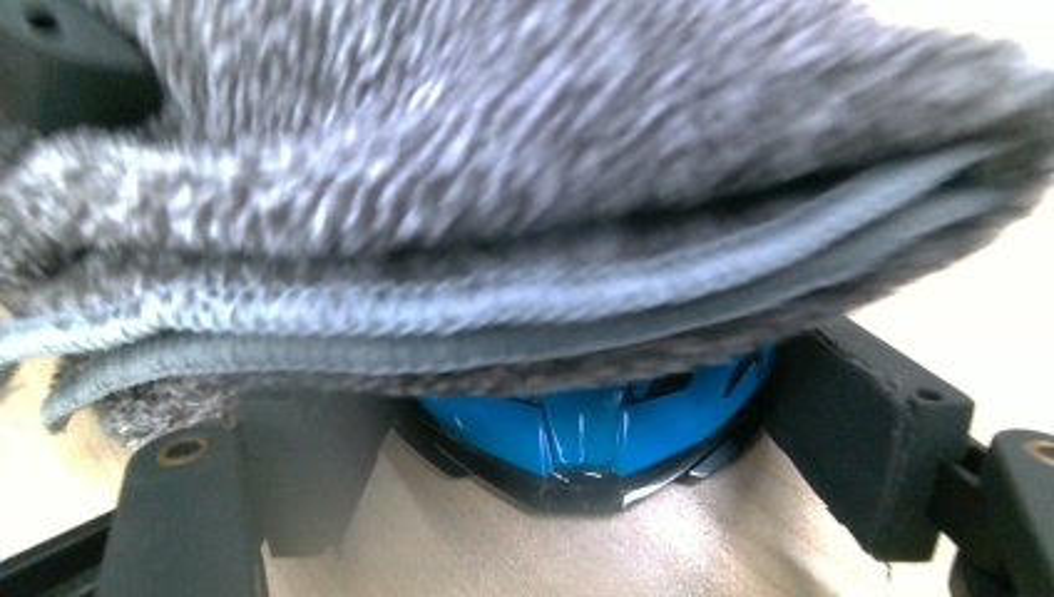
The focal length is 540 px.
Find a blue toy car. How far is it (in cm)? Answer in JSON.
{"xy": [575, 451], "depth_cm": 8.4}
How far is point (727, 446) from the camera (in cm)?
9.4
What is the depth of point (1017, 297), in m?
0.116
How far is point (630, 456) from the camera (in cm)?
8.4
